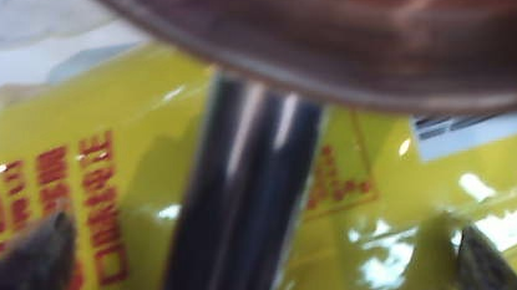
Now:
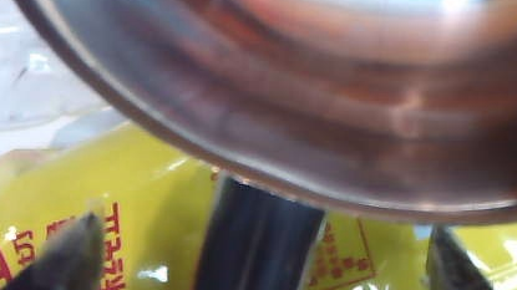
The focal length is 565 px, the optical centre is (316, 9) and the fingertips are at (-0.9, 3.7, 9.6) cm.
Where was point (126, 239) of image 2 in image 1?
[119, 167]
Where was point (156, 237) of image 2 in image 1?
[150, 166]
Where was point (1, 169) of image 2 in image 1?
out of view
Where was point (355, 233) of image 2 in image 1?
[357, 154]
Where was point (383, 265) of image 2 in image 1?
[385, 187]
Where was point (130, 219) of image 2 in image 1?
[123, 149]
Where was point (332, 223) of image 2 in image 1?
[331, 144]
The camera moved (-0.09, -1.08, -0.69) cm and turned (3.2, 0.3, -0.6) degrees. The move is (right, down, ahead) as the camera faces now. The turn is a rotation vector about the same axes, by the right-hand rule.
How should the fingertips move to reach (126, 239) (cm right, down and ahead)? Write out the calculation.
In image 1: (119, 167)
Lens distortion: small
With the camera's turn undone = (119, 167) rotated by (-3.2, -0.3, 0.6) degrees = (110, 200)
Parallax in y = 200 - 239 = -39 px
Pixels from centre = 200 - 9 = 191 px
Depth = (focal length * move down - pixels from centre * move ahead) / parallax = (565 * (-1.08) - 191 * (-0.69)) / (-39) = (-610.2 - (-131.79)) / (-39) = -478.41 / (-39) = 12.3 cm
Right of the camera = (x - centre x) * depth / focal length = (126 - 316) * 12.3 / 565 = -4.1 cm
Down from the camera = (y - centre y) * depth / focal length = (239 - 9) * 12.3 / 565 = 5.0 cm
Offset = (right, down, depth) - fingertips = (-4.1, 5.0, 12.3) - (-0.9, 3.7, 9.6) = (-3.2, 1.3, 2.7) cm
Would the fingertips close on that exact spot? no
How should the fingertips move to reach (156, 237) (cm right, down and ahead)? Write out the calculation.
In image 1: (150, 166)
Lens distortion: small
With the camera's turn undone = (150, 166) rotated by (-3.2, -0.3, 0.6) degrees = (142, 199)
Parallax in y = 199 - 237 = -38 px
Pixels from centre = 199 - 9 = 190 px
Depth = (focal length * move down - pixels from centre * move ahead) / parallax = (565 * (-1.08) - 190 * (-0.69)) / (-38) = (-610.2 - (-131.1)) / (-38) = -479.1 / (-38) = 12.6 cm
Right of the camera = (x - centre x) * depth / focal length = (156 - 316) * 12.6 / 565 = -3.6 cm
Down from the camera = (y - centre y) * depth / focal length = (237 - 9) * 12.6 / 565 = 5.1 cm
Offset = (right, down, depth) - fingertips = (-3.6, 5.1, 12.6) - (-0.9, 3.7, 9.6) = (-2.7, 1.4, 3.0) cm
Would the fingertips close on that exact spot? no
